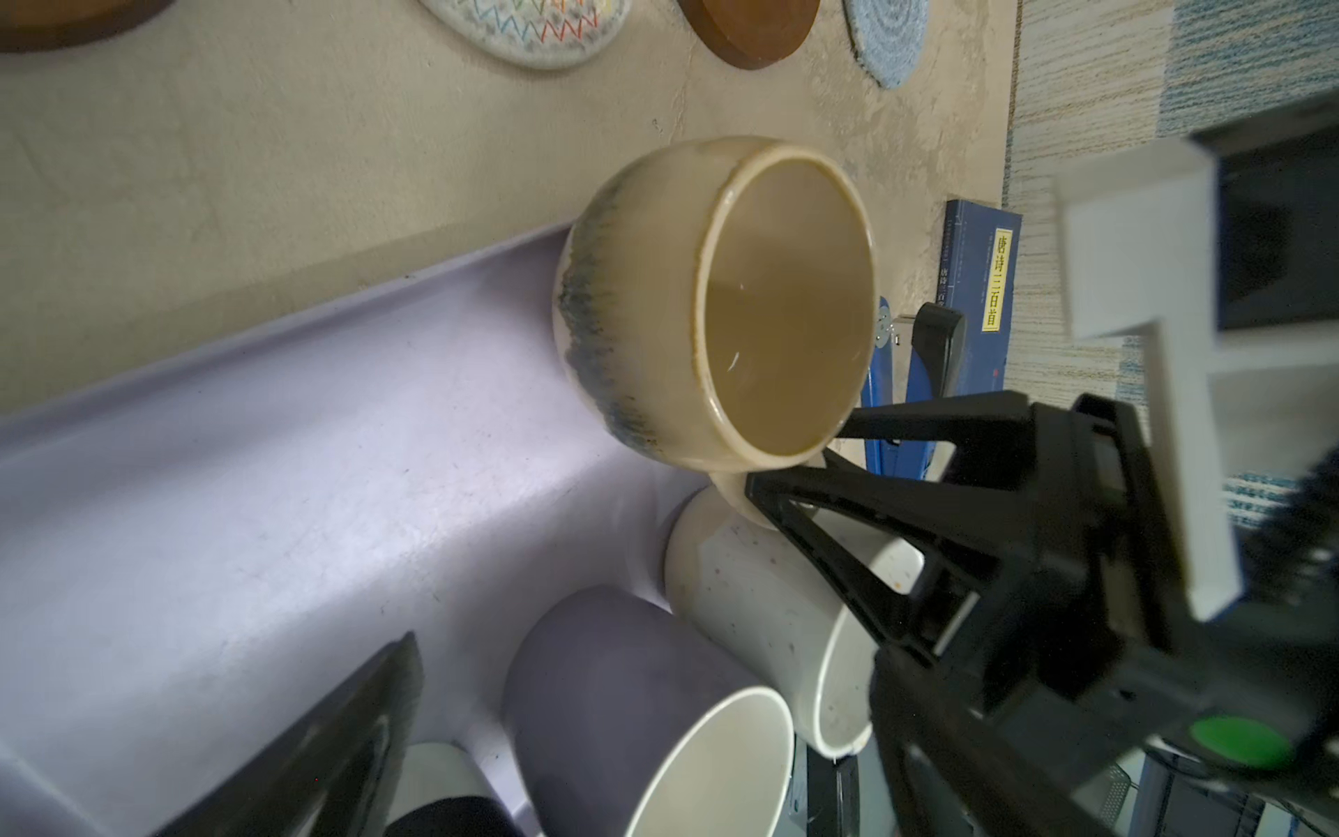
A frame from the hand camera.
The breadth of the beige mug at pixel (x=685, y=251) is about 10cm.
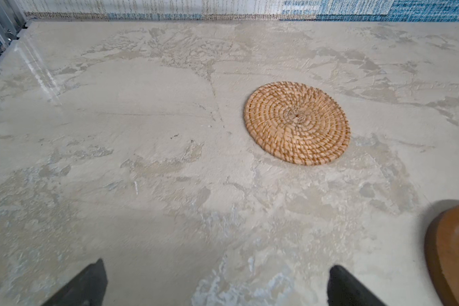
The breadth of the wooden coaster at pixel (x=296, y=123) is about 11cm.
